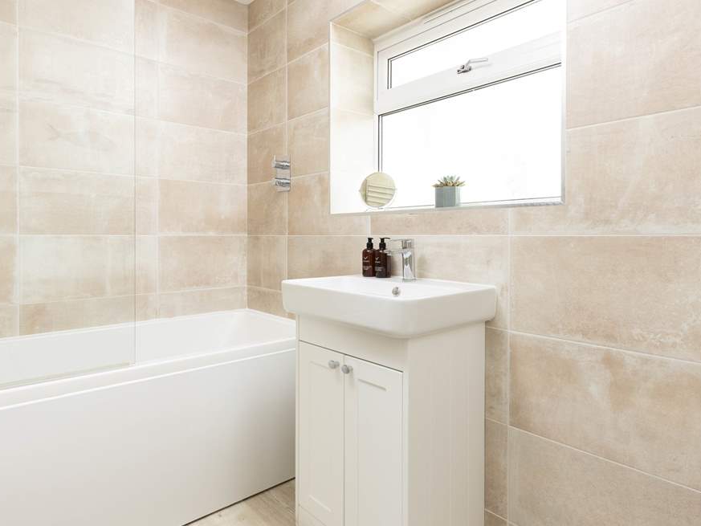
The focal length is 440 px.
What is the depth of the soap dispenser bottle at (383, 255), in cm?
181.1
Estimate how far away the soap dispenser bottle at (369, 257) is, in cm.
185.1
